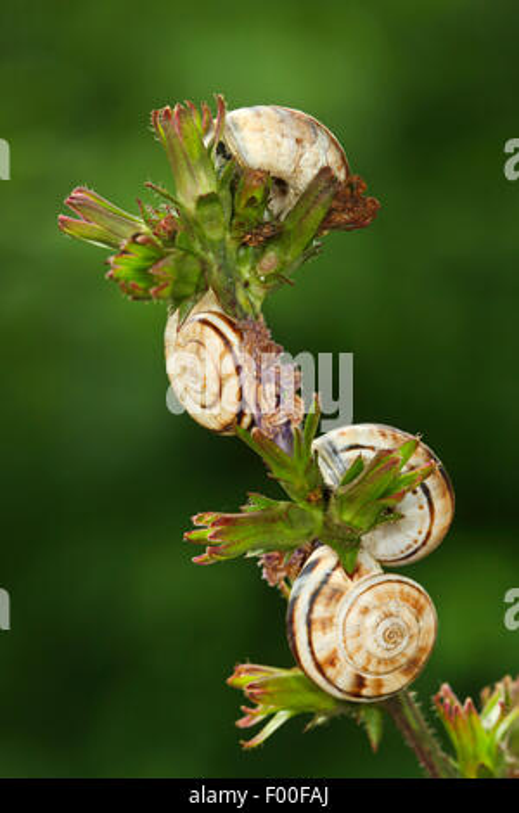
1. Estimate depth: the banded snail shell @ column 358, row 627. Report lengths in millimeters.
165 mm
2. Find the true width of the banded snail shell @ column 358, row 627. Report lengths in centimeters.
1.5 cm
